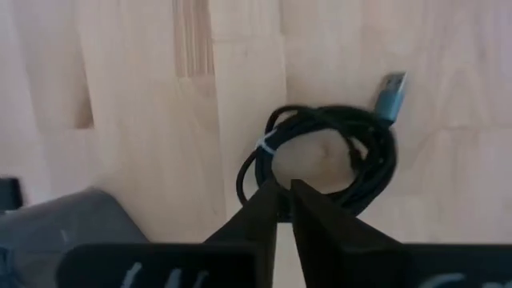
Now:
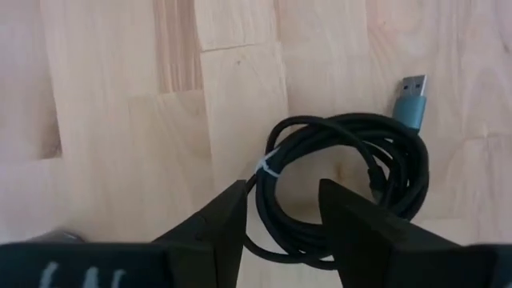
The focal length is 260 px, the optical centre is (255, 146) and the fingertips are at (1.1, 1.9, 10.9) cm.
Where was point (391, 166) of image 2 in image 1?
[367, 149]
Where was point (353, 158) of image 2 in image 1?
[338, 140]
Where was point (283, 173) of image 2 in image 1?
[279, 150]
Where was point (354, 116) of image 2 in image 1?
[339, 108]
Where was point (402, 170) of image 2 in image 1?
[376, 152]
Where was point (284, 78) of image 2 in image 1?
[284, 69]
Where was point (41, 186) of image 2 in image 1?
[76, 152]
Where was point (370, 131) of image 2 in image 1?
[352, 120]
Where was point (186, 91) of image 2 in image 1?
[199, 76]
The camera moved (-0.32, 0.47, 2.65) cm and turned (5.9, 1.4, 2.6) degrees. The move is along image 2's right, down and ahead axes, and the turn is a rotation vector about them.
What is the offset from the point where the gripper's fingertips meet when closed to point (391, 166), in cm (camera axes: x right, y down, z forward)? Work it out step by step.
Match in image 1: (367, 149)
Lens distortion: small
With the camera's turn undone = (367, 149) rotated by (-5.9, -1.4, -2.6) degrees = (361, 171)
Disparity in x = 361 - 391 = -30 px
Pixels from centre = 361 - 255 = 106 px
Depth = (focal length × move right - pixels from centre × move ahead) / disparity = (260 × (-0.32) - 106 × 2.65) / (-30) = (-83.2 - 280.9) / (-30) = -364.1 / (-30) = 12.1 cm
Right of the camera = (x - centre x) × depth / focal length = (391 - 255) × 12.1 / 260 = 6.3 cm
Down from the camera = (y - centre y) × depth / focal length = (166 - 146) × 12.1 / 260 = 0.9 cm
From the fingertips = (right, down, depth) - fingertips = (6.3, 0.9, 12.1) - (1.1, 1.9, 10.9) = (5.2, -1.0, 1.2) cm
Between the fingers? no
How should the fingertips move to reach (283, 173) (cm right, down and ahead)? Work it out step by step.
Match in image 1: (279, 150)
Lens distortion: small
With the camera's turn undone = (279, 150) rotated by (-5.9, -1.4, -2.6) degrees = (274, 176)
Disparity in x = 274 - 283 = -9 px, too small to triangulate
Estimated depth ≈ 15.0 cm
Right of the camera = (x - centre x) × depth / focal length = (283 - 255) × 15.0 / 260 = 1.6 cm
Down from the camera = (y - centre y) × depth / focal length = (173 - 146) × 15.0 / 260 = 1.6 cm
From the fingertips = (right, down, depth) - fingertips = (1.6, 1.6, 15.0) - (1.1, 1.9, 10.9) = (0.5, -0.3, 4.1) cm
Between the fingers? no
